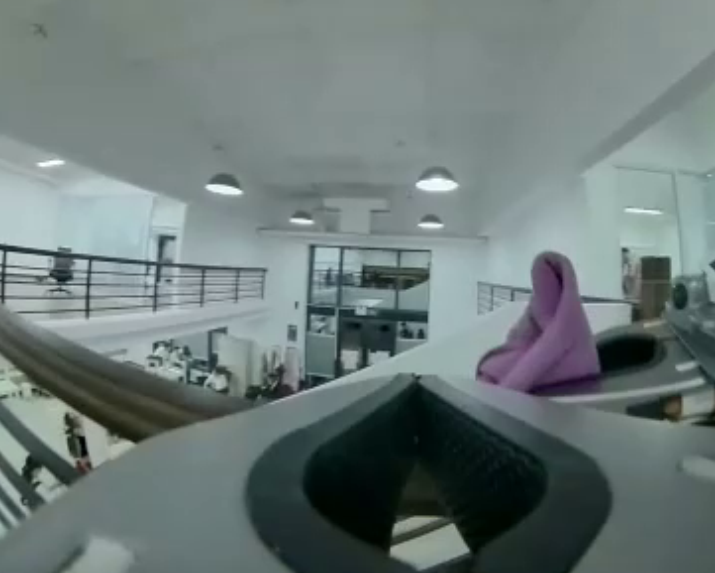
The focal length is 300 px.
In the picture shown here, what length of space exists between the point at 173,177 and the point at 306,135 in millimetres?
2457

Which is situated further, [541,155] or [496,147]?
[496,147]

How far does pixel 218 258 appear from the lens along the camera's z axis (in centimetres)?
664.2

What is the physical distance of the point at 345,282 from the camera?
840.0 centimetres

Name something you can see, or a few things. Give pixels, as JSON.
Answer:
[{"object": "smooth rounded handrail", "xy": [52, 363]}]

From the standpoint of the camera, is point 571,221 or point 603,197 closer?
point 603,197

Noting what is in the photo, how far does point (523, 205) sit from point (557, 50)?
2.119 meters

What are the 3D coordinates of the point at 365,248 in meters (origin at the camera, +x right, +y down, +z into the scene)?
(0.202, -1.010, 8.094)

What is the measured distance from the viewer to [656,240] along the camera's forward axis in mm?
2219

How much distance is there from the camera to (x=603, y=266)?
7.347 feet

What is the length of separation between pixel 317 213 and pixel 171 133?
3.521 meters

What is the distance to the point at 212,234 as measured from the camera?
20.703 ft

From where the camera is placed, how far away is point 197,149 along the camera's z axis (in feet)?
16.273

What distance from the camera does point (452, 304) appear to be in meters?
7.368

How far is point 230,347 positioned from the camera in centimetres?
846.6

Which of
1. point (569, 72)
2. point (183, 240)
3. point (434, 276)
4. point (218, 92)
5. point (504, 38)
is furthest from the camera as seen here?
point (434, 276)

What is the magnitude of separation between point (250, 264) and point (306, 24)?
6219 millimetres

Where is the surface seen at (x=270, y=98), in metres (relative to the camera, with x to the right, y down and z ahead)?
(-1.363, -2.663, 3.827)
